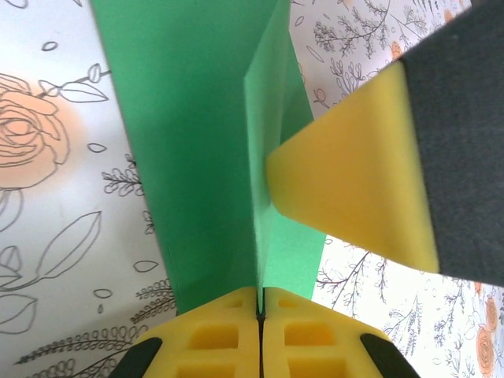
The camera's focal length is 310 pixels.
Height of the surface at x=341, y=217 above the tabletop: 6 cm
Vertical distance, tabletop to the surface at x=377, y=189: 7 cm
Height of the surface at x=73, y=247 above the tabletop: 0 cm
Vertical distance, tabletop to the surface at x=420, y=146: 7 cm
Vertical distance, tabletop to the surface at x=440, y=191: 7 cm
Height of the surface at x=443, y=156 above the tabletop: 8 cm
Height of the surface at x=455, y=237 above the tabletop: 7 cm
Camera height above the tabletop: 9 cm
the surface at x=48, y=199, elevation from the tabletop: 0 cm
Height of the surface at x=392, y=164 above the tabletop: 7 cm
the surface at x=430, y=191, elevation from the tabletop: 7 cm
